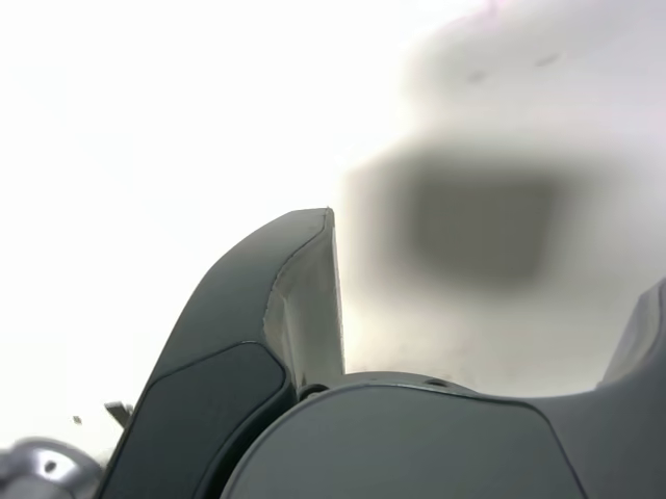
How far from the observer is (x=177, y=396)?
0.07 meters

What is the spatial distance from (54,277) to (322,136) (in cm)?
22.6

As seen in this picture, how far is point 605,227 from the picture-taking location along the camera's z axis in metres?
0.22

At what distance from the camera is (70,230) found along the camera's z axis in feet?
0.89

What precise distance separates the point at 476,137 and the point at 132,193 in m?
0.20

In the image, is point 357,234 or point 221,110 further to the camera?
point 357,234

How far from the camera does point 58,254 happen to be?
28.3 cm

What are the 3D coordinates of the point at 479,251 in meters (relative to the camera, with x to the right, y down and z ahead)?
(0.088, 0.001, 0.239)

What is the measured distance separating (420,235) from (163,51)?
171mm

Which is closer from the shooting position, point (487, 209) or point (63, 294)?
point (487, 209)

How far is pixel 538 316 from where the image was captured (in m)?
0.26

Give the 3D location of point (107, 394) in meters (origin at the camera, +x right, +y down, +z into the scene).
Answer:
(-0.194, 0.126, 0.352)

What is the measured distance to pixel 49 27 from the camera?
0.21 meters

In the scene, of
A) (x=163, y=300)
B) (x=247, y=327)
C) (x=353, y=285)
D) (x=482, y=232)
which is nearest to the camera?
(x=247, y=327)

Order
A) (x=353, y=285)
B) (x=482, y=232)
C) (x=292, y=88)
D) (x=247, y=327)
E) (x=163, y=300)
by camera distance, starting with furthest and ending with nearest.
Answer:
(x=163, y=300) > (x=353, y=285) > (x=482, y=232) > (x=292, y=88) > (x=247, y=327)

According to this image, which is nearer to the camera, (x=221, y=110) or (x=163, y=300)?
(x=221, y=110)

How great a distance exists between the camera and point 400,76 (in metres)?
0.20

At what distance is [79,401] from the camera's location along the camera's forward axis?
362 mm

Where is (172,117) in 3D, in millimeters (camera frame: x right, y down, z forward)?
(-88, -74, 225)

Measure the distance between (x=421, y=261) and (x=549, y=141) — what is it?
9.4 cm

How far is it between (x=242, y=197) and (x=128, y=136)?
0.07 metres

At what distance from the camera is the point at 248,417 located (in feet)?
0.20

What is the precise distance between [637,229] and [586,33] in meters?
0.11
